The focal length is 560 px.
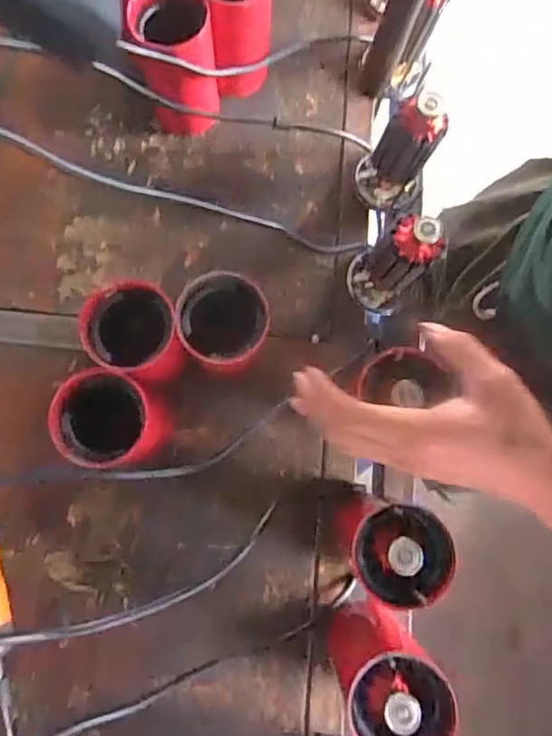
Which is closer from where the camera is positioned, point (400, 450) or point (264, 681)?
point (400, 450)

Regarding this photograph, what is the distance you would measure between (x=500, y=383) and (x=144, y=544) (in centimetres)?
39.8

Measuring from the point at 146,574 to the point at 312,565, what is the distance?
0.551 feet

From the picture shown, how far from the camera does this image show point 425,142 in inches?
20.33

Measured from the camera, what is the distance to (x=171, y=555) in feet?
1.930

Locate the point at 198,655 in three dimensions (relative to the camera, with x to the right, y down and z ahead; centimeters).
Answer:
(-7.3, 26.4, 54.8)

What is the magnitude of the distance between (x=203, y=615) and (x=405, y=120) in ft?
1.666

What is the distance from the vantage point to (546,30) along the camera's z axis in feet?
2.557

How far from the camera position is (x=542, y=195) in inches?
21.49

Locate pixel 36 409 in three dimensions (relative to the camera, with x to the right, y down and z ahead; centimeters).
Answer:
(-25.8, 4.2, 60.4)

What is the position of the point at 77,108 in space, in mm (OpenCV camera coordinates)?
(-237, -312, 641)

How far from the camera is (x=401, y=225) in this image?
19.75 inches

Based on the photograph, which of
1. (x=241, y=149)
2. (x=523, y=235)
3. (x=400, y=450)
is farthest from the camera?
(x=241, y=149)

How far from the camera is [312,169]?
2.164 ft

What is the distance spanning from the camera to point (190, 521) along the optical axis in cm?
59.7

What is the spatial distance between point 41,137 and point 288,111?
0.979 feet

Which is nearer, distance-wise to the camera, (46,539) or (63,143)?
(46,539)

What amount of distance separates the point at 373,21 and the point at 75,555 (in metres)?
0.717

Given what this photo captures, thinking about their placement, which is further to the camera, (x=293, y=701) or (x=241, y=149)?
(x=241, y=149)

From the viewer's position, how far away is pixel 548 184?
1.809 feet

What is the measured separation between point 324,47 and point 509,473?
55.9 cm

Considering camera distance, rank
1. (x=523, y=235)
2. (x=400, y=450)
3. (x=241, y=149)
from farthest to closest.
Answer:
(x=241, y=149) → (x=523, y=235) → (x=400, y=450)

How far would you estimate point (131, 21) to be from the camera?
0.509m
